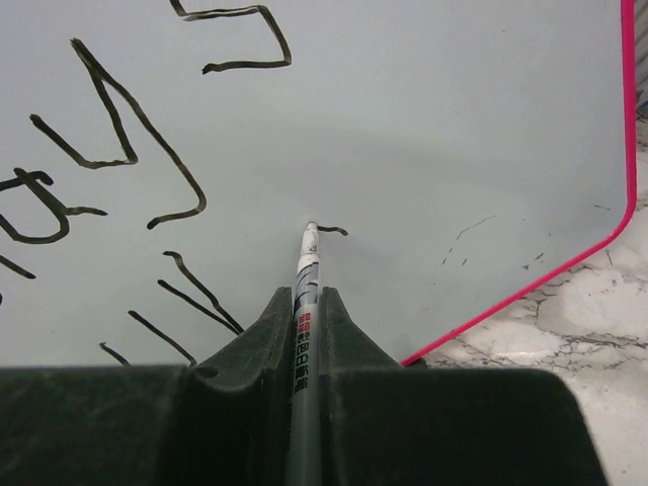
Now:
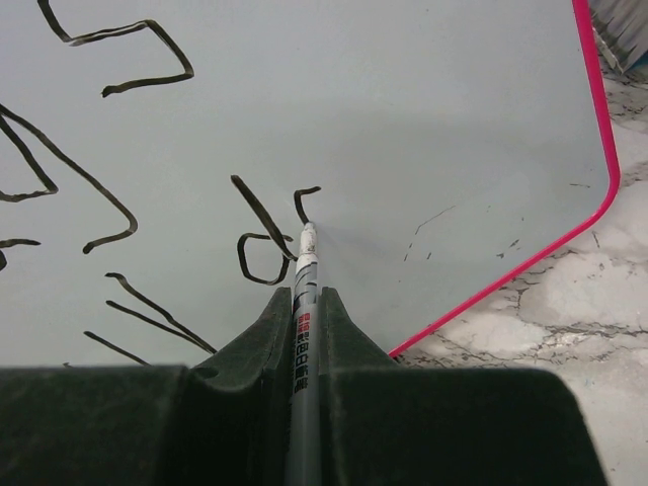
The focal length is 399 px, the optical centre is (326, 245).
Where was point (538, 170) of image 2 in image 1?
[571, 187]
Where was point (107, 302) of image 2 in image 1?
[159, 281]
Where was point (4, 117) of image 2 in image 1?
[103, 82]
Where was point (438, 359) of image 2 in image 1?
[459, 363]
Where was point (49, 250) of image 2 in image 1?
[114, 221]
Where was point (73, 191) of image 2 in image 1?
[152, 164]
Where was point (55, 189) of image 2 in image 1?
[135, 160]
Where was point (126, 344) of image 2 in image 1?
[167, 327]
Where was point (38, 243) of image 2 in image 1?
[106, 213]
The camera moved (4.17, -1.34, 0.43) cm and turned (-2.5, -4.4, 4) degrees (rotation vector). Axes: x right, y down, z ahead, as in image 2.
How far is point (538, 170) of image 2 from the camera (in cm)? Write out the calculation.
In image 1: (571, 187)
Lens distortion: small
Corrected for the turn = (571, 187) rotated by (2.5, 4.4, -4) degrees = (612, 146)
Disparity in x = 612 − 538 = 74 px
Pixels from centre = 612 − 326 = 286 px
Depth = (focal length × move right − pixels from centre × move ahead) ÷ disparity = (399 × 4.17 − 286 × 0.43) ÷ 74 = (1663.83 − 122.98) ÷ 74 = 1540.85 ÷ 74 = 20.8 cm
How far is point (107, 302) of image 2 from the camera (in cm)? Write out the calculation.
In image 1: (159, 281)
Lens distortion: small
Corrected for the turn = (159, 281) rotated by (2.5, 4.4, -4) degrees = (197, 273)
Disparity in x = 197 − 107 = 90 px
Pixels from centre = 197 − 326 = -129 px
Depth = (focal length × move right − pixels from centre × move ahead) ÷ disparity = (399 × 4.17 − (-129) × 0.43) ÷ 90 = (1663.83 − (-55.47)) ÷ 90 = 1719.3 ÷ 90 = 19.1 cm
